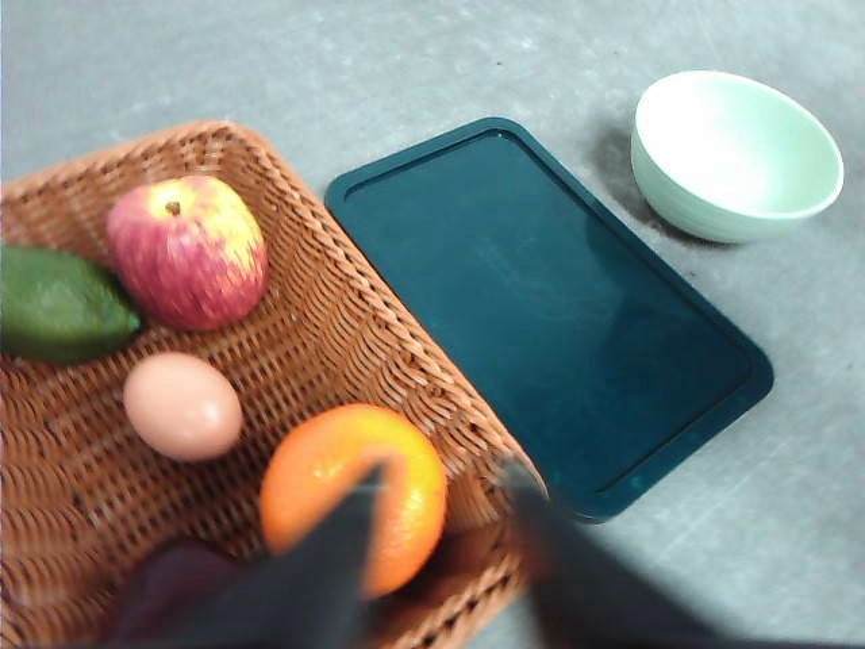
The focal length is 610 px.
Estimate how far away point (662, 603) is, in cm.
7.4
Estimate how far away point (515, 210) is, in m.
0.418
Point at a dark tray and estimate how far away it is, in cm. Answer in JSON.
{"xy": [611, 368], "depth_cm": 35.9}
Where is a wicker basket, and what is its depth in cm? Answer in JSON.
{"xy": [91, 499], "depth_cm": 28.0}
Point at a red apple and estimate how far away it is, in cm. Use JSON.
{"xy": [187, 249], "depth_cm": 28.1}
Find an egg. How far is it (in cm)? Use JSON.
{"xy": [181, 404], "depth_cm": 27.0}
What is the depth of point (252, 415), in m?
0.311
